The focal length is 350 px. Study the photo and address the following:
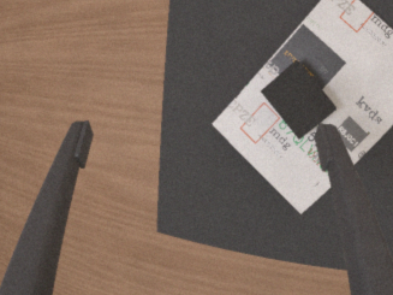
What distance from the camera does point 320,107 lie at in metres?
0.348

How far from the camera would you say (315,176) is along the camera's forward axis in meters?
0.398

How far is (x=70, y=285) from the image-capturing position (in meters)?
0.647

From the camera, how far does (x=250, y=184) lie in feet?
1.511

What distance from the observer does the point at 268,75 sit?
1.308ft

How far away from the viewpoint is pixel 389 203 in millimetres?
392

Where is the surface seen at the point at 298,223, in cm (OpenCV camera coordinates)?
(13.2, 10.2, 44.4)

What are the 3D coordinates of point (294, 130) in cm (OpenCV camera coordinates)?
(10.4, -1.6, 36.2)

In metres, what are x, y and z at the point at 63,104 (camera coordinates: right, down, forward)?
(-0.229, -0.069, 0.569)

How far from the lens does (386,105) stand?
35.1 centimetres

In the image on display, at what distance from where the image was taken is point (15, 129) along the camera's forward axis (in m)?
0.635

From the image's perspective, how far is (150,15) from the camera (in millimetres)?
475
